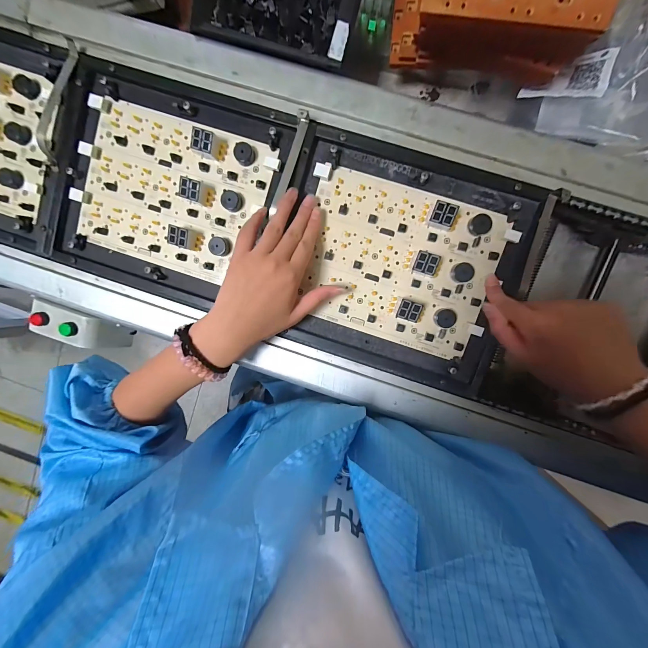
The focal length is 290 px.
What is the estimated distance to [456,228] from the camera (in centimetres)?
31.9

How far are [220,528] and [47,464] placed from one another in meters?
0.24

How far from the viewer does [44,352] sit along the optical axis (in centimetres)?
121.3

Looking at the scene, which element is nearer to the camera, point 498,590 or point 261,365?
point 498,590

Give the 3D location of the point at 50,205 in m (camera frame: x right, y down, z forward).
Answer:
(-0.335, -0.145, 0.354)

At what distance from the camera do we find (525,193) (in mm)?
307

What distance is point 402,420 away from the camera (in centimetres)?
34.0

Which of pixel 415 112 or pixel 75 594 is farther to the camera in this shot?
pixel 415 112

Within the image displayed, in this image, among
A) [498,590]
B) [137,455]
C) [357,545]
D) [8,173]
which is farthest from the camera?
[8,173]

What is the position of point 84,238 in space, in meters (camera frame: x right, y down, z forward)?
(-0.294, -0.105, 0.355)

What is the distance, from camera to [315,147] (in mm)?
322

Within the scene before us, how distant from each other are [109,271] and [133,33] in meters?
0.26

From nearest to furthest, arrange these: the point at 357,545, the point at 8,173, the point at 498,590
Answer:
the point at 498,590 → the point at 357,545 → the point at 8,173

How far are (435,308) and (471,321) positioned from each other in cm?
4.3

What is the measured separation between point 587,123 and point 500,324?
27.1cm

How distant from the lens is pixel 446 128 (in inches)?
11.84

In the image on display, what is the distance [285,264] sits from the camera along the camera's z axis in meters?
0.28

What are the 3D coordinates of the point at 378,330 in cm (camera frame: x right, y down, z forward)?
(6.4, 0.7, 33.9)

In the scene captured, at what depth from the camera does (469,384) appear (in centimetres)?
33.2

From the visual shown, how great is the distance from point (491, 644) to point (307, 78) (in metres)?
0.46

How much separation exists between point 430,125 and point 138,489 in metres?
0.44

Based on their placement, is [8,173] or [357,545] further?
[8,173]

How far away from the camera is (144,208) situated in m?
0.35
